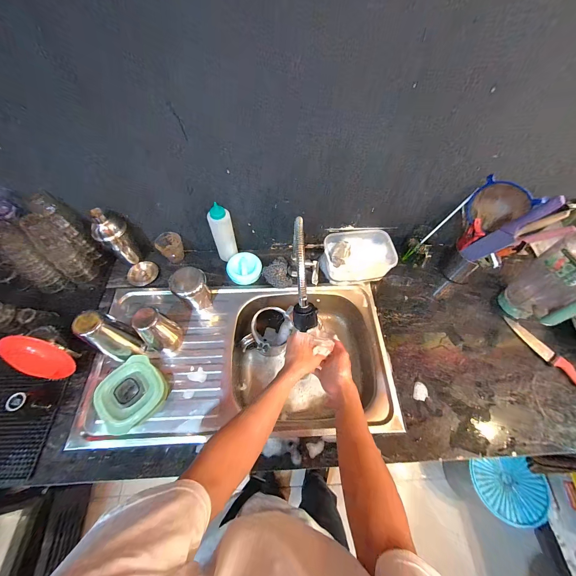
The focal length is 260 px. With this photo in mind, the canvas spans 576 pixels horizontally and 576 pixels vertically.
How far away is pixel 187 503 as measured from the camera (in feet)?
0.993

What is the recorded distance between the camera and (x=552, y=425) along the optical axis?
613 millimetres

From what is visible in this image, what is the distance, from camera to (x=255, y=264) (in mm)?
769

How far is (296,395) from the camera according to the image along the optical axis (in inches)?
28.75

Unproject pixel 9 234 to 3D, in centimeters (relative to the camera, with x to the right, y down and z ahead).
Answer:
(-62.4, -12.1, 57.5)

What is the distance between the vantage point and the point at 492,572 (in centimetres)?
111.4

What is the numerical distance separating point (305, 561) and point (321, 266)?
2.125 ft

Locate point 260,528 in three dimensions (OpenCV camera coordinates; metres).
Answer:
(-0.037, 0.324, 0.345)

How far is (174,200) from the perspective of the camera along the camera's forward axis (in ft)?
2.323

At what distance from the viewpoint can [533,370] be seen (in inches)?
26.21

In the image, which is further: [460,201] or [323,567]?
[460,201]

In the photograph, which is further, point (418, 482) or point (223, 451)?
point (418, 482)

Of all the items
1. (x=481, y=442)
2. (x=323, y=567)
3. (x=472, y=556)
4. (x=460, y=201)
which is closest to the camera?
(x=323, y=567)

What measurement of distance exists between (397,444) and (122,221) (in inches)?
34.70

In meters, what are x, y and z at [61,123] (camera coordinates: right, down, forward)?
(-0.487, -0.354, 0.551)

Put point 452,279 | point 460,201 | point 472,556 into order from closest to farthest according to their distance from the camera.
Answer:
point 460,201 → point 452,279 → point 472,556

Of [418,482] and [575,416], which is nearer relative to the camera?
[575,416]

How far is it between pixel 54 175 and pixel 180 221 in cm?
29.6

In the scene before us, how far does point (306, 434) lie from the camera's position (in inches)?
22.89

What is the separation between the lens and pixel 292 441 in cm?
56.9

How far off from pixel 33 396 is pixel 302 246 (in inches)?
28.18

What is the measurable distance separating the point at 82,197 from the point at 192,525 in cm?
75.4

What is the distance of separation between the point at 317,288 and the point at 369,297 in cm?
15.4
